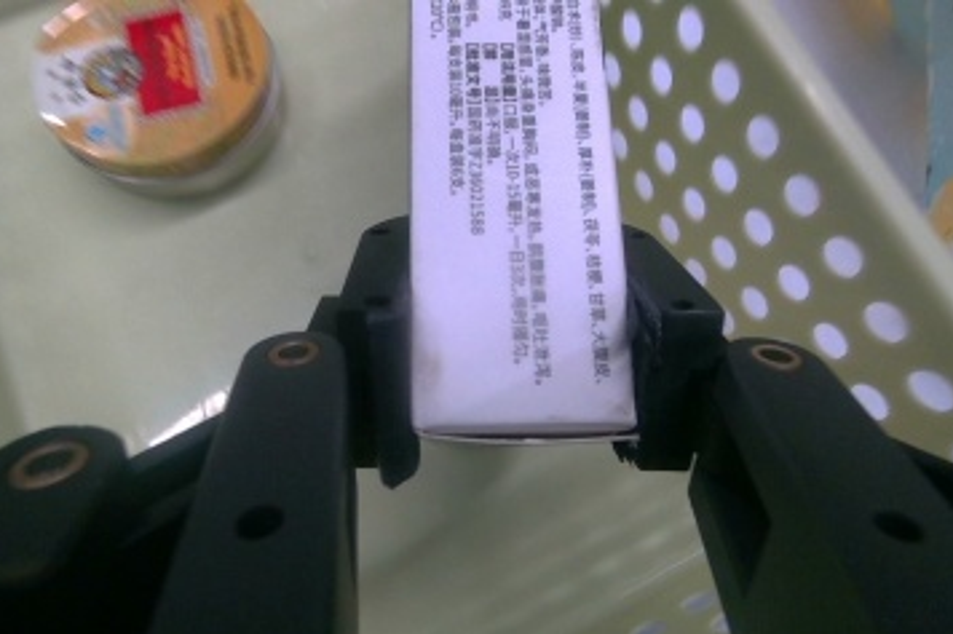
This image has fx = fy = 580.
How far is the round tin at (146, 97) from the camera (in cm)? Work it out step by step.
Physical size ~ 6.8 cm
Opposite edges: (36, 97), (277, 97)
Apparent size = 277 - 36 = 241 px
Depth = focal length * physical size / apparent size = 580 * 6.8 / 241 = 16.4 cm
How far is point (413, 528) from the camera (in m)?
0.164
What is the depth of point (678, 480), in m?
0.169
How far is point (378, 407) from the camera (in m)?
0.088
